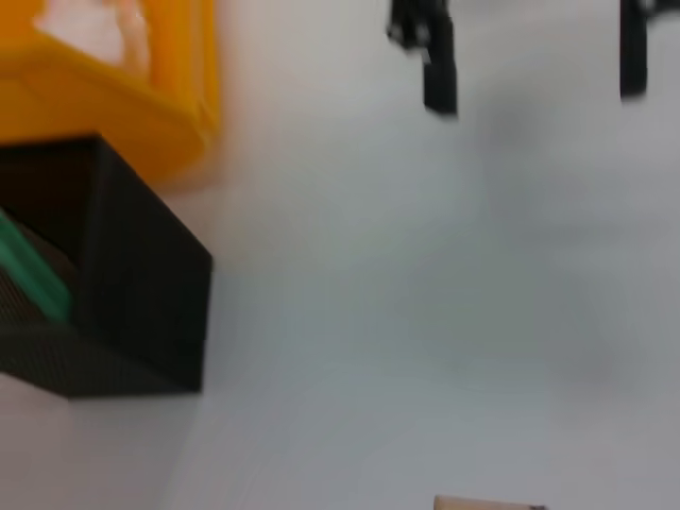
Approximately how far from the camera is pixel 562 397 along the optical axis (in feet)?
0.88

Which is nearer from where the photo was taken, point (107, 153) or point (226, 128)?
point (107, 153)

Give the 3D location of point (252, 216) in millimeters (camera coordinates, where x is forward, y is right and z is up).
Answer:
(338, -42, 22)

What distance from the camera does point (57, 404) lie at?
316 mm

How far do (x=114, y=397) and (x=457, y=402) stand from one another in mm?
161

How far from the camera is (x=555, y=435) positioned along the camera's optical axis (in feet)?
0.87

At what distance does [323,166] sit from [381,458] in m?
0.15

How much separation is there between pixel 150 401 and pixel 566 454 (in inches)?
7.30

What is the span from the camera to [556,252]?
0.30 m

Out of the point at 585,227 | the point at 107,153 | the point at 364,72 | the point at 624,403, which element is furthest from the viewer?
the point at 364,72

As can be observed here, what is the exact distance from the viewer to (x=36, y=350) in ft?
0.78

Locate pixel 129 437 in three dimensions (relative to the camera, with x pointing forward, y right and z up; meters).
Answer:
(0.301, -0.094, -0.083)

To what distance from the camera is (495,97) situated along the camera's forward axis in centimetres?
33.9

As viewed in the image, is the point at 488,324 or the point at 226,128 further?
the point at 226,128

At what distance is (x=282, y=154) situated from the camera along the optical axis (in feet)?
1.15

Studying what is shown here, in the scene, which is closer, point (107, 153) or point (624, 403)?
point (107, 153)

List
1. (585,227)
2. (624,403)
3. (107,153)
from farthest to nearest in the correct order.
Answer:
(585,227) > (624,403) > (107,153)

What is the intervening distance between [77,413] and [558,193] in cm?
25.2

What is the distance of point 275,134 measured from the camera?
1.173 feet

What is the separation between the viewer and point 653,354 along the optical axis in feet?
0.89

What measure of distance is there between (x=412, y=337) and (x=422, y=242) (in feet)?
0.16

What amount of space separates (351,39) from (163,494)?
26.0 cm

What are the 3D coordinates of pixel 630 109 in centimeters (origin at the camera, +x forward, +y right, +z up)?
(31.9, 14.5, 7.2)
